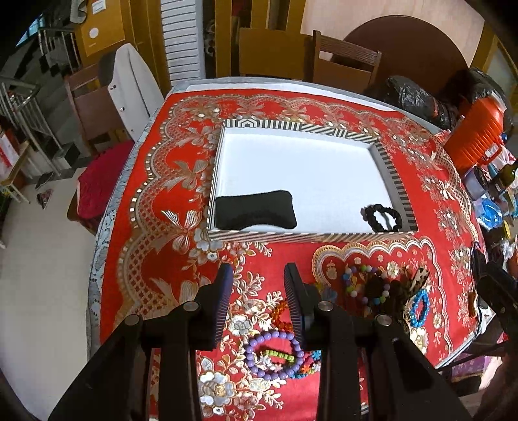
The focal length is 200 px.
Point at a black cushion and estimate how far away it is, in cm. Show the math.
Pixel: (256, 214)
Edge pixels: (209, 208), (294, 212)
Size in the image = sqrt((294 - 209)^2 + (212 - 208)^2) = 85 px
Physical size: about 11.3 cm
Depth = focal length * physical size / size in the image = 200 * 11.3 / 85 = 26.6 cm
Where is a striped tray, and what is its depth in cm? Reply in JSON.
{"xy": [308, 236], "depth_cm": 24.7}
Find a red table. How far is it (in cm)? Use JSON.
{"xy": [155, 201], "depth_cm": 28.8}
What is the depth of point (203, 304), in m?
0.082
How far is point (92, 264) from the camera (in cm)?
22.7
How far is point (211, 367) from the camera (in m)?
0.184
